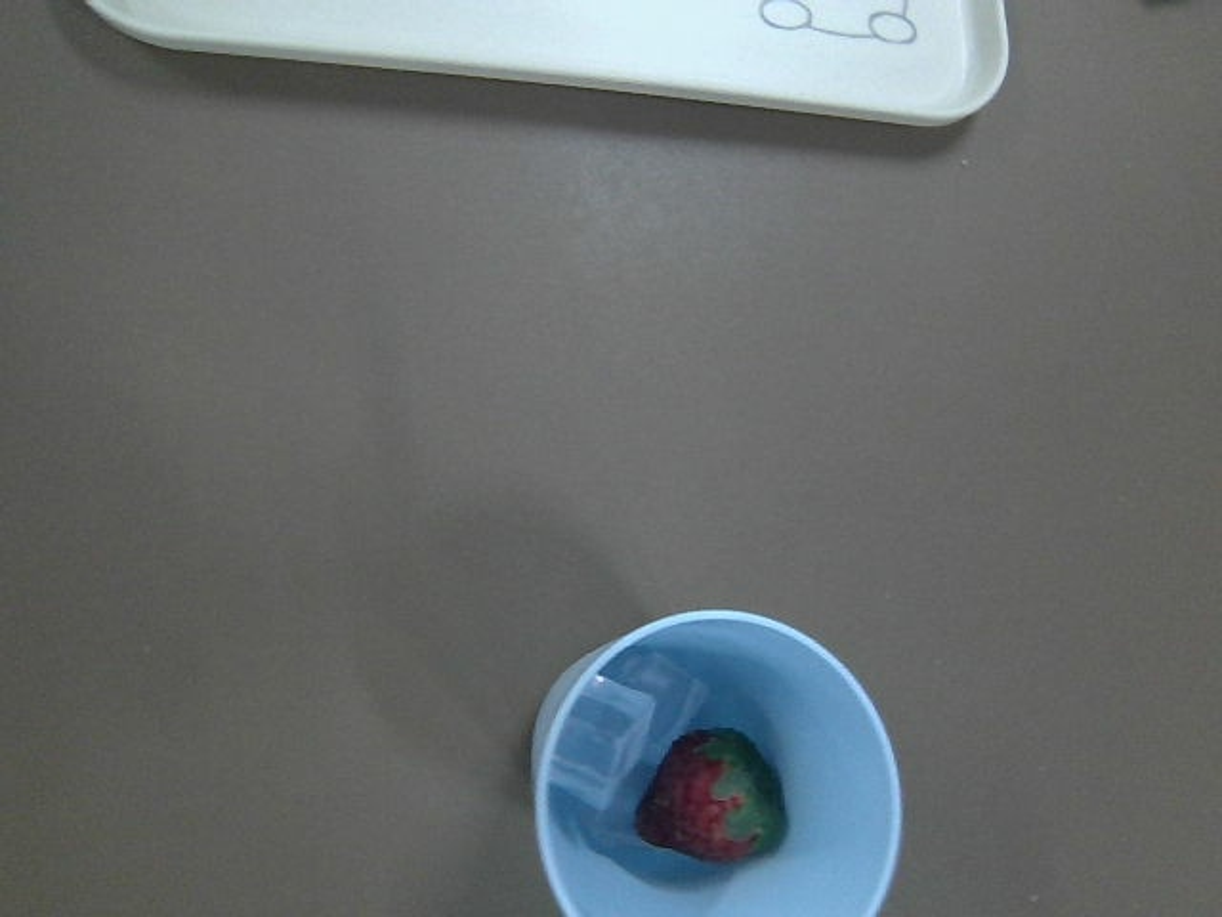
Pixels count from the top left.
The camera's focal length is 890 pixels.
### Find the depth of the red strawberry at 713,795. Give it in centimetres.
22.4 cm.

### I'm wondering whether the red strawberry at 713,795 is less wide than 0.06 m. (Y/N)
Y.

